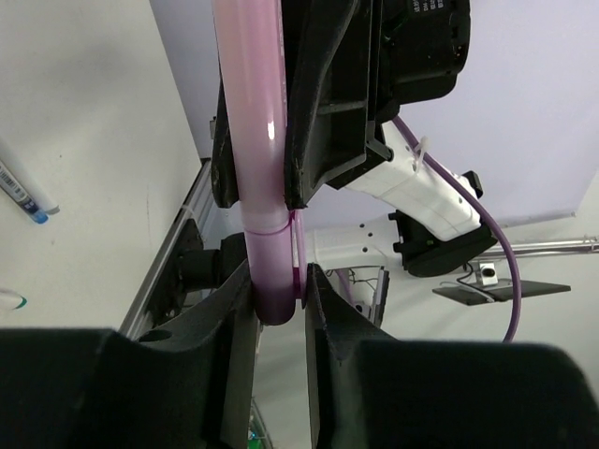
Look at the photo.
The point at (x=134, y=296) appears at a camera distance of 458 mm.
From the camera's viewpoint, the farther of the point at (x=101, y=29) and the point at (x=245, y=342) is the point at (x=101, y=29).
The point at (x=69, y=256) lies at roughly 351 mm from the camera.
